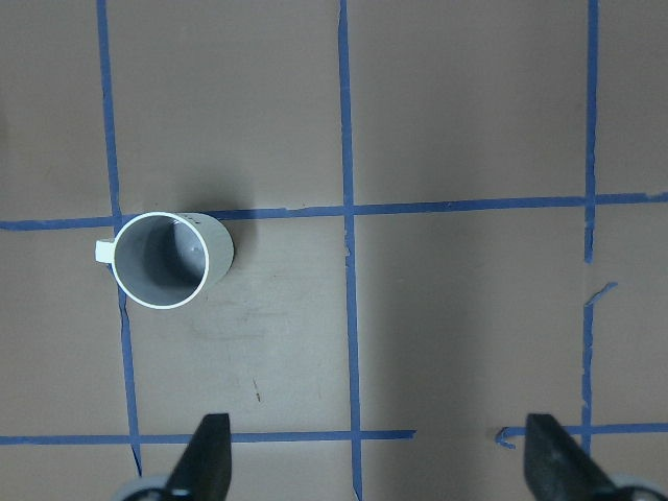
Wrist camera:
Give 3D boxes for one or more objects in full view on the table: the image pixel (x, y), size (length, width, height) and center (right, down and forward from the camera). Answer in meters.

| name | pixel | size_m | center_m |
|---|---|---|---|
| white mug | [161, 260] | [0.099, 0.085, 0.094] | [-0.149, 0.005, 0.456] |

